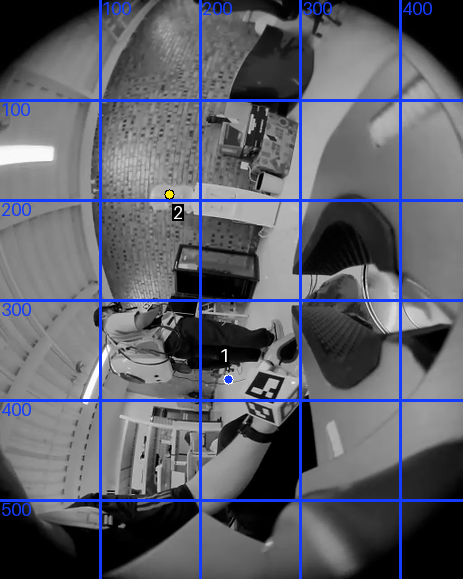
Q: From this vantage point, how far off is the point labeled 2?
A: Roughly 3.8 ft
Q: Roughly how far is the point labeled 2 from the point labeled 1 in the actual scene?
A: Roughly 11.5 ft
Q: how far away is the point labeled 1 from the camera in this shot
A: Roughly 9.2 ft
